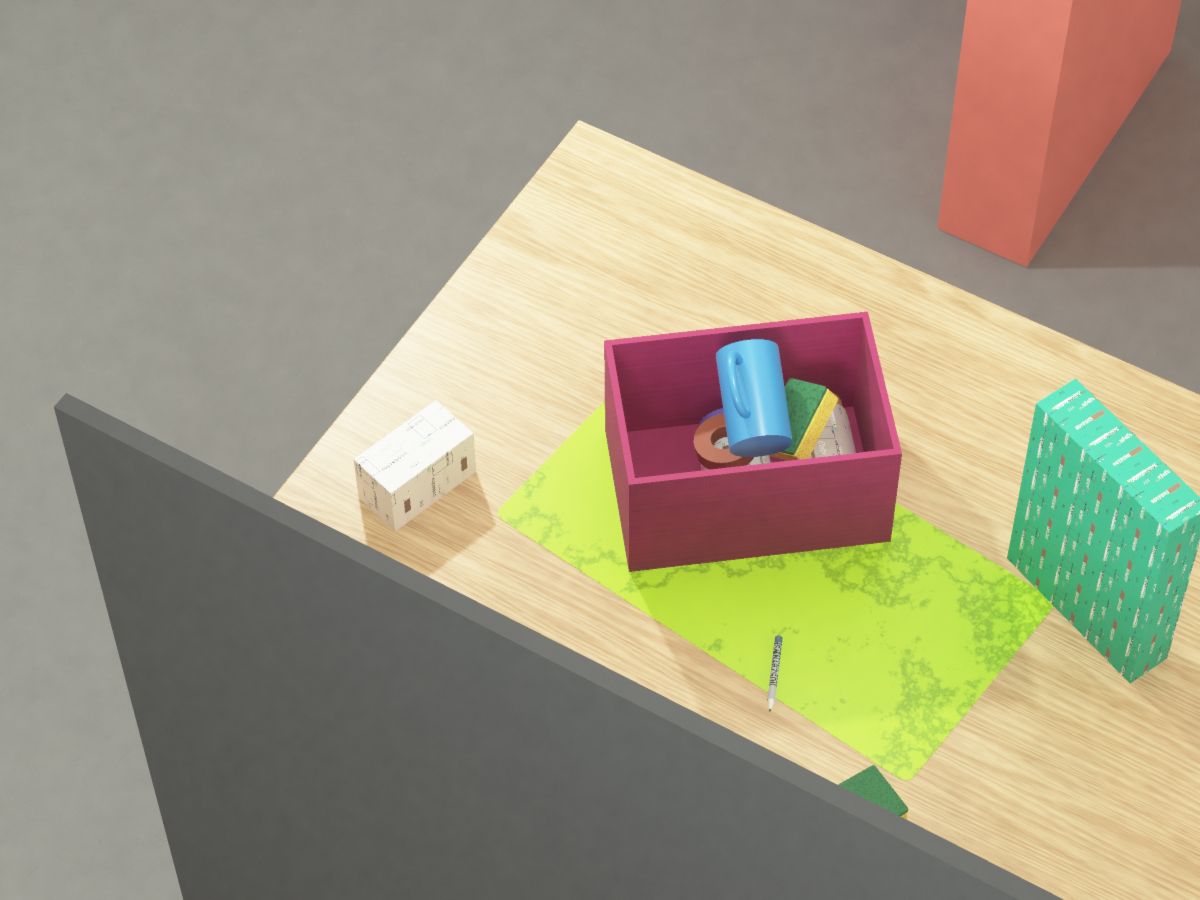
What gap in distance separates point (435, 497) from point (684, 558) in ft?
0.975

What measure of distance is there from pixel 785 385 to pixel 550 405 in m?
0.279

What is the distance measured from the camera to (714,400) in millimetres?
3396

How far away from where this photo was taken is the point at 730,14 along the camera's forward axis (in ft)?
16.650

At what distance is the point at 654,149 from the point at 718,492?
177.2 centimetres

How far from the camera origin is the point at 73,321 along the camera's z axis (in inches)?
184.54

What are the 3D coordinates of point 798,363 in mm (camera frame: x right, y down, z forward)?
(227, -99, 3361)

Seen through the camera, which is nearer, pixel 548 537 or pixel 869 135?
pixel 548 537

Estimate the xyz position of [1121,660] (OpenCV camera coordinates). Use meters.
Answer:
(0.569, 0.230, 3.210)

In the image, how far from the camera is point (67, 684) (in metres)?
4.289

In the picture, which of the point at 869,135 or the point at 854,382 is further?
the point at 869,135

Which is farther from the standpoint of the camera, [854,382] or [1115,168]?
[1115,168]

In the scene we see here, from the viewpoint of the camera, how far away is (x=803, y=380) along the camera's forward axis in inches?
133.39

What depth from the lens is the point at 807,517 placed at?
3.271m

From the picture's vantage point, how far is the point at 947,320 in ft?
11.554

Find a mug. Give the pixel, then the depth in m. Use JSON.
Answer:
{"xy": [753, 398], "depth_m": 3.223}

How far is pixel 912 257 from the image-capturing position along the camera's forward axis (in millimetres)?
4752

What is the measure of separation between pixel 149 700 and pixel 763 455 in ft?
2.411

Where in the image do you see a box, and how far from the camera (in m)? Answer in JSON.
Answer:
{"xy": [1104, 530], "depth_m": 3.096}
